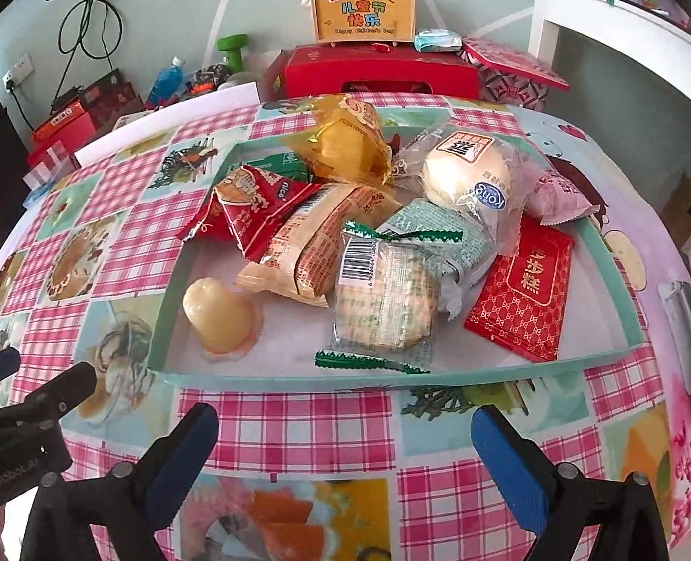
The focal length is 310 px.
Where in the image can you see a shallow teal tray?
(627, 314)

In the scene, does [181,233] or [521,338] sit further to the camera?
[181,233]

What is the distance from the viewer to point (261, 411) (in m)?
0.150

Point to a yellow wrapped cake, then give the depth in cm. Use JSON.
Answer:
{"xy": [347, 145], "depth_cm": 17.8}

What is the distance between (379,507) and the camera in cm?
11.7

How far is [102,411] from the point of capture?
147 mm

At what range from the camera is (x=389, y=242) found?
0.498 feet

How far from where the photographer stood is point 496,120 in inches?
12.75

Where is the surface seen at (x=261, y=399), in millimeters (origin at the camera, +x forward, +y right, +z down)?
(153, -46, 65)

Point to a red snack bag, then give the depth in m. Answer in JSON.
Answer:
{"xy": [248, 205], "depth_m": 0.172}

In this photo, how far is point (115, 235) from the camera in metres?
0.252

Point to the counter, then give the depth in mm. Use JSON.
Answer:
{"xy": [288, 433], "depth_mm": 142}

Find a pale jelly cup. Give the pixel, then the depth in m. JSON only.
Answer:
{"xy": [221, 314], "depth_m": 0.154}

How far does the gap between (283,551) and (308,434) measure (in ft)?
0.218

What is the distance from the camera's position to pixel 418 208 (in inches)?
7.34

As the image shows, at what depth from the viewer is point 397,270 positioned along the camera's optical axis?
0.143m

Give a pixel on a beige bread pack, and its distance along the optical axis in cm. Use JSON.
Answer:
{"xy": [317, 244], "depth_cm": 16.3}

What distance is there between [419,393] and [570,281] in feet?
0.452

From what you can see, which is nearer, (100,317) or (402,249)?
(402,249)

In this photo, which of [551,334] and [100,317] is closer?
[551,334]

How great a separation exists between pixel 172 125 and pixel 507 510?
61.4 centimetres

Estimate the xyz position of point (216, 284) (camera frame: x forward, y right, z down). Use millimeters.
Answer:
(155, -69, 1)

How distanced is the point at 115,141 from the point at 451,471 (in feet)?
2.161
